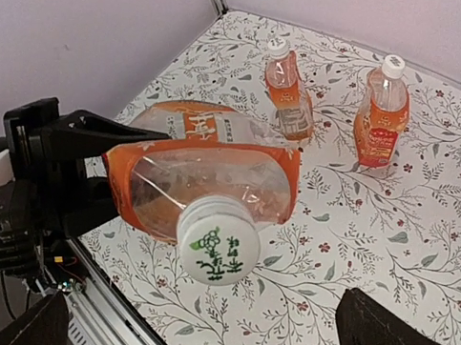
(1) If you swept your eyes up from the bottom edge of the picture, which of the bottle at (288, 94) or the white cap at (219, 240) would you come to first?
Solution: the white cap
(2) If an editor dragged the two together until they overlapped, respecting occlusion by depth, which of the white cap at (219, 240) or the bottle at (288, 94) would get covered?
Solution: the bottle
(3) Which of the white cap at (219, 240) or the bottle at (288, 94) could the wrist camera touch with a longer straight move?
Solution: the bottle
(4) If grasping right here misses the bottle at (288, 94), should the retry be further to the left or right in the camera view?
Solution: right
(5) If the gripper swept sideways toward the bottle at (288, 94), which of its sides, right or left, would the gripper reach first, as seen from the camera?
Solution: left
